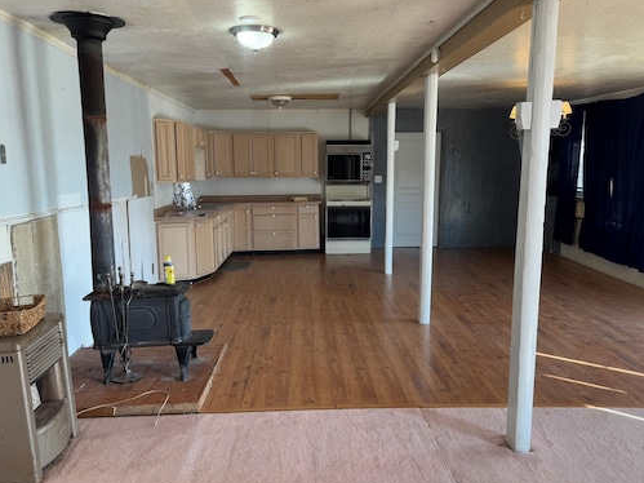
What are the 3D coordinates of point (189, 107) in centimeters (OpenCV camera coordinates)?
(-212, -212, 822)

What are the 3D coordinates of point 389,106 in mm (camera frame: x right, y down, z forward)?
(827, -1660, 6338)

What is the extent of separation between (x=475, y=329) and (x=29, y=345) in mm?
3556

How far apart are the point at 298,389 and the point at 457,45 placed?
2524 millimetres

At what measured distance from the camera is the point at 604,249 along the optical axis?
22.3ft

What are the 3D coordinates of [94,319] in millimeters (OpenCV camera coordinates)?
(-1476, 509, 3324)

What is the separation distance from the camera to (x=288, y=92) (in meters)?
6.67

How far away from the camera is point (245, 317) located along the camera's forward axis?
5046mm

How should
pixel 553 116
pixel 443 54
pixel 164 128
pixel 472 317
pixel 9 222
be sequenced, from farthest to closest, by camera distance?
pixel 164 128
pixel 472 317
pixel 443 54
pixel 9 222
pixel 553 116

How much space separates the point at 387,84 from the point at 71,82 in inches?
134

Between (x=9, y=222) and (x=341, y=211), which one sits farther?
(x=341, y=211)

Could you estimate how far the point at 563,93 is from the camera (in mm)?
6738

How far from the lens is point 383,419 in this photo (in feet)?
9.79

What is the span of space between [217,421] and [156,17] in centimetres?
250

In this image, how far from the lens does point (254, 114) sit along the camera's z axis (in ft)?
28.7

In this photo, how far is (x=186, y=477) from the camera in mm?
2463

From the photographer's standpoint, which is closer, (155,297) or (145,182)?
(155,297)

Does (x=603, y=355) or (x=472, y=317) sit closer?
(x=603, y=355)

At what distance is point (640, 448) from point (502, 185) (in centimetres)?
680

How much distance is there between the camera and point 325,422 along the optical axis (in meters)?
2.95

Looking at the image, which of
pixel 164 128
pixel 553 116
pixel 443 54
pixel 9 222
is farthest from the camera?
pixel 164 128

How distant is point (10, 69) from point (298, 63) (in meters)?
2.41

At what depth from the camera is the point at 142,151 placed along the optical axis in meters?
5.75
